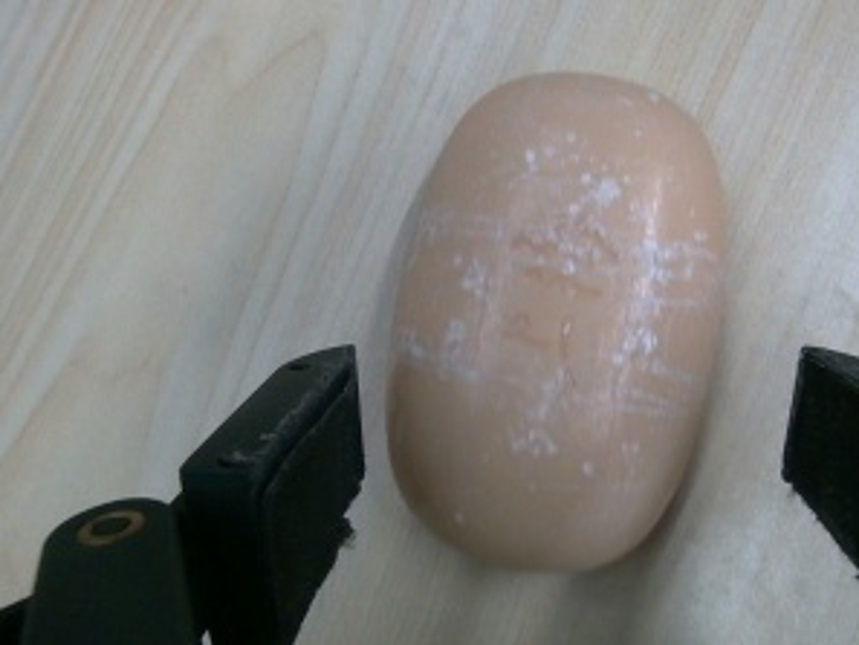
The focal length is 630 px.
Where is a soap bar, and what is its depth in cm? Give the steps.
Pixel: (556, 328)
Edges: (526, 565), (587, 77)
Size in pixels = sqrt((587 - 526)^2 + (565 - 77)^2) = 492 px
Real size ≈ 8.7 cm
Distance from the camera = focal length * real size / size in pixels = 630 * 8.7 / 492 = 11.1 cm
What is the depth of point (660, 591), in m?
0.13
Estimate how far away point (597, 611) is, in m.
0.13
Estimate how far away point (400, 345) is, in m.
0.11
